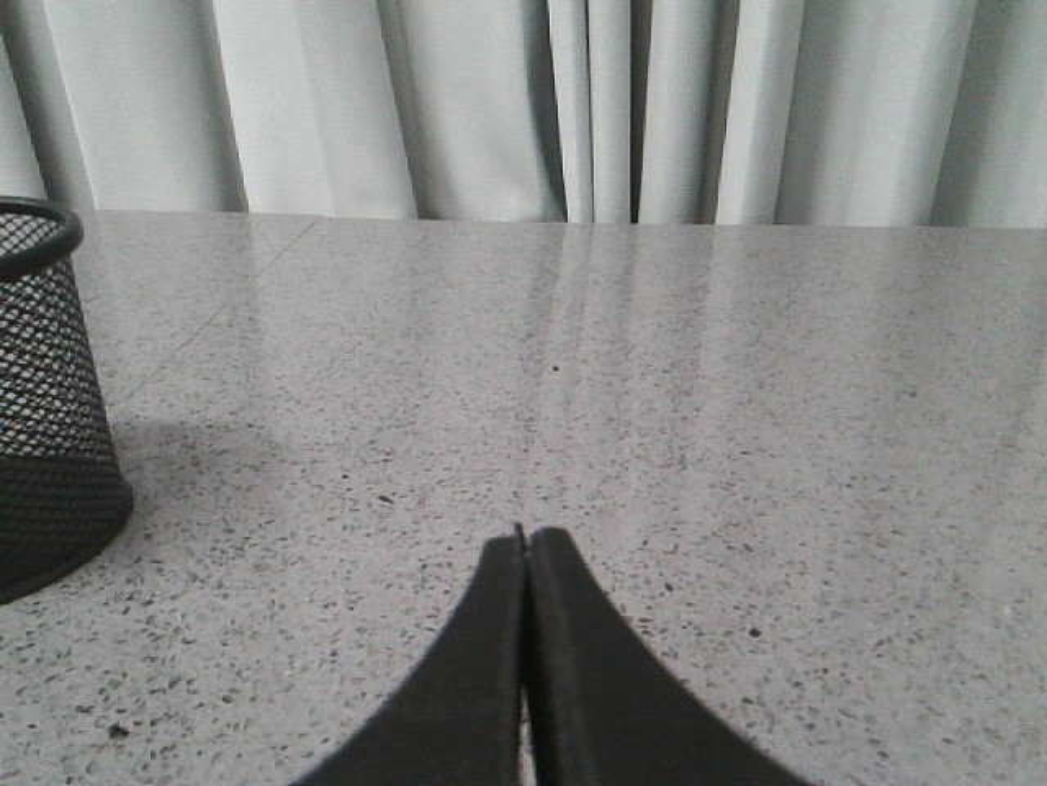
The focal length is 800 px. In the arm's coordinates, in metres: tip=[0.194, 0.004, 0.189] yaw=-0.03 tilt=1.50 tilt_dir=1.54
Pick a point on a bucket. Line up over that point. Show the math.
Bucket: pixel (44, 392)
Where the gripper would land: below the picture
Offset right in the picture ≈ -0.135 m
Offset up in the picture ≈ 0.112 m
Picture right, in the arm's axes = (cos(yaw), sin(yaw)) = (cos(-0.03), sin(-0.03)) = (1.000, -0.030)
Picture up, in the arm's axes = (-sin(yaw), cos(yaw)) = (0.030, 1.000)
Move = offset right × picture right + offset up × picture up = -0.135 × (1.000, -0.030) + 0.112 × (0.030, 1.000) = (-0.132, 0.116) m
Target = tip + move = (0.194, 0.004) + (-0.132, 0.116) = (0.062, 0.120) m
Length of the move = √((-0.132)² + 0.116²) = 0.176 m
Lined up to begin with (within 0.02 m)? 0.176 ≥ 0.02, so no
